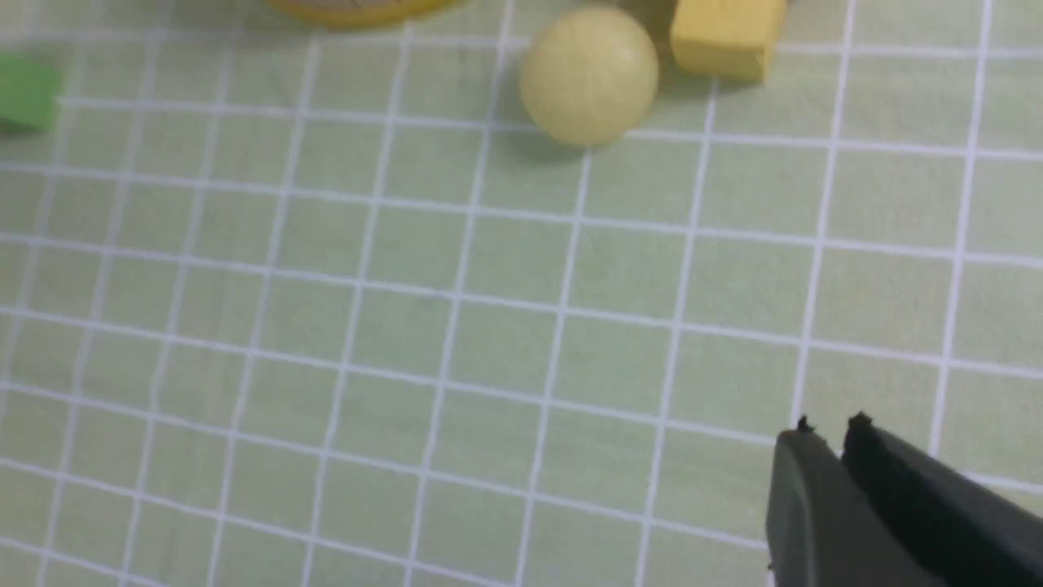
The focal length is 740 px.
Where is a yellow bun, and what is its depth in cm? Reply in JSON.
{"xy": [591, 62], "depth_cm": 28.7}
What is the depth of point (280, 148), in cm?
37.2
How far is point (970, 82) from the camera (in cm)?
28.3
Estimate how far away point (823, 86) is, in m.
0.299
